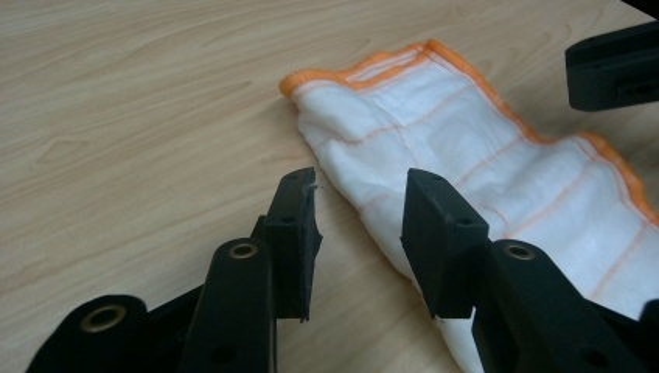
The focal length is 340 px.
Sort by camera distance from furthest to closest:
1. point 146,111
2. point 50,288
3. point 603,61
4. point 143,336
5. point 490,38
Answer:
point 490,38 → point 146,111 → point 603,61 → point 50,288 → point 143,336

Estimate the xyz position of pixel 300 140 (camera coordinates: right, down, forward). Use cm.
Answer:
(-1.5, -2.5, 18.3)

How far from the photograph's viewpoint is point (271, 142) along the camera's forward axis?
179mm

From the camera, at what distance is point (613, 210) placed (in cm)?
17.4

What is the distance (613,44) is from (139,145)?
0.234 metres

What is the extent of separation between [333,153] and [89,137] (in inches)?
4.84

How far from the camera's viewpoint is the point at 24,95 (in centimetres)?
17.8

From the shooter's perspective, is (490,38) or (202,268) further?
(490,38)

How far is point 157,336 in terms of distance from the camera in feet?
0.207

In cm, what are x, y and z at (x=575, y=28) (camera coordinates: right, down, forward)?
(21.8, -13.8, 29.3)

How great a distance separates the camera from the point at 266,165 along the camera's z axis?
171 millimetres

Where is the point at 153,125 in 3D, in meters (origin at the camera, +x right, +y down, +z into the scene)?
(-0.092, -0.032, 0.177)

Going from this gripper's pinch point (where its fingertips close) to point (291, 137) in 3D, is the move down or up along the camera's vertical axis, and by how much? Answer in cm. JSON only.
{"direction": "up", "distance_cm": 3.3}

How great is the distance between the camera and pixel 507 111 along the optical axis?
0.205 metres

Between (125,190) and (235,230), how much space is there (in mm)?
55

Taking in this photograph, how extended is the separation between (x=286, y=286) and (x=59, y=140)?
0.156 metres

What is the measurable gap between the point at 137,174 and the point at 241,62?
97mm

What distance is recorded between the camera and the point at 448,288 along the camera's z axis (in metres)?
0.074

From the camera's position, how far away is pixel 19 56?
19.3 cm

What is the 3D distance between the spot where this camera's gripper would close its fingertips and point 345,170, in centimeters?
4.6

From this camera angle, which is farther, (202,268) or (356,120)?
(356,120)

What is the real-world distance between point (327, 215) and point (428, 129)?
7.9 centimetres

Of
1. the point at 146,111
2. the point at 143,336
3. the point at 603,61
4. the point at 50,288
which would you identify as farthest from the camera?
the point at 146,111

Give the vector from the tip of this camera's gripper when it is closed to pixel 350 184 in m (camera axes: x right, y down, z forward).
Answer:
(0.000, -0.007, 0.041)

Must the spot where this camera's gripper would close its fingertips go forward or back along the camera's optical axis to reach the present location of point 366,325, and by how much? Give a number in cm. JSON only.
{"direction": "forward", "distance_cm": 2.0}

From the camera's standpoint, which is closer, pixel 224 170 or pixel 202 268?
pixel 202 268

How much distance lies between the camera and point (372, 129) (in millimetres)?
162
